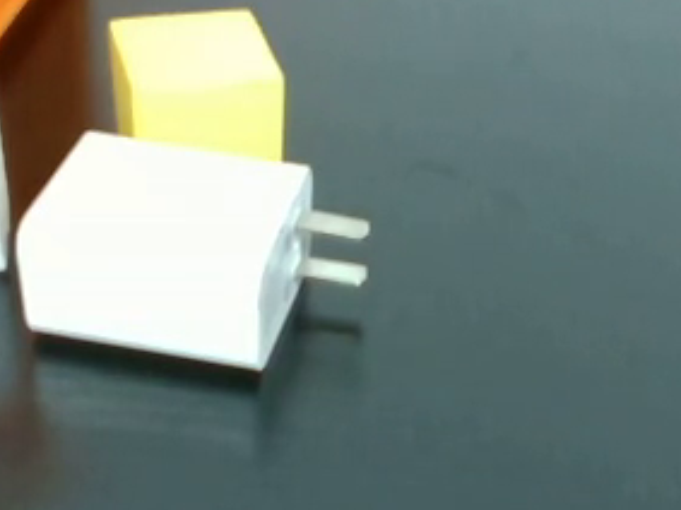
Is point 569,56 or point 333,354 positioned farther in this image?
point 569,56

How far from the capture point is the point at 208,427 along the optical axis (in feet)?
1.035

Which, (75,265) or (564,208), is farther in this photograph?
(564,208)

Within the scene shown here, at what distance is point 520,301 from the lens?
359mm

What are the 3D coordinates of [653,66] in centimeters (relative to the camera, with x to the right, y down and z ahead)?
(10.0, -6.0, 47.0)

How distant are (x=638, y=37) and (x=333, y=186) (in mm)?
142

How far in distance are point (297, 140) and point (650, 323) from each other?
4.76 inches

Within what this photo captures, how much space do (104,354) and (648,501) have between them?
0.127 m

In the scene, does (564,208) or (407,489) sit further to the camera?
(564,208)

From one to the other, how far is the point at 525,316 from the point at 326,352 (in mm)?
52

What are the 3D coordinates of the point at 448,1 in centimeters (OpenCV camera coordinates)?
(3.7, -8.5, 50.2)

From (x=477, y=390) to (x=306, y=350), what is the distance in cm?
4.1

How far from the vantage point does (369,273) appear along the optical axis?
0.368 metres

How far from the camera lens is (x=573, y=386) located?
0.332 meters

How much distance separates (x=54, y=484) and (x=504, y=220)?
149mm

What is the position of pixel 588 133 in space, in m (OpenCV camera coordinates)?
(0.073, -0.036, 0.432)

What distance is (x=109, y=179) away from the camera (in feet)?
1.113

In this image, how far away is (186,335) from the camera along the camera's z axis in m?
0.328

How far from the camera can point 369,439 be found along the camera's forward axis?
0.314 m

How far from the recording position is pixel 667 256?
380mm

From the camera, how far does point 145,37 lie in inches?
15.34
